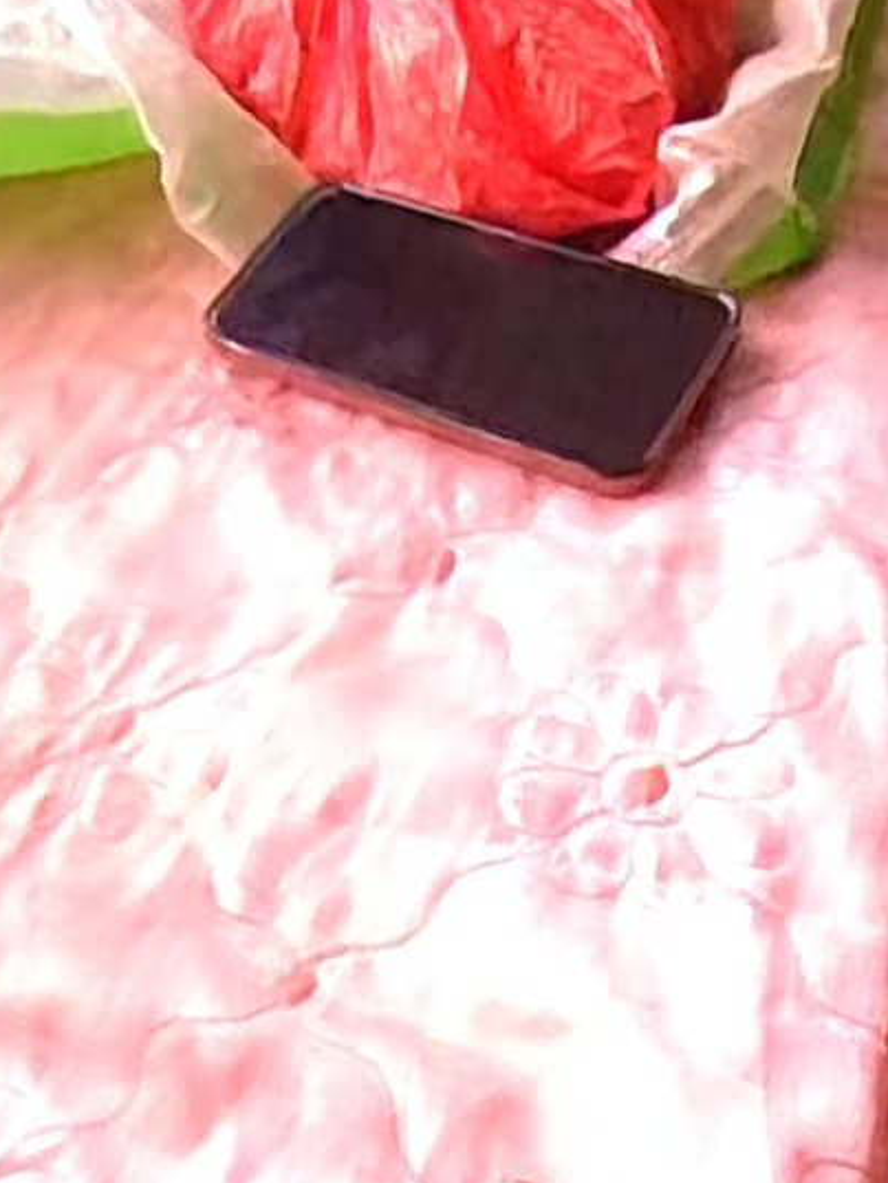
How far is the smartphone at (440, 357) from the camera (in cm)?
50.7
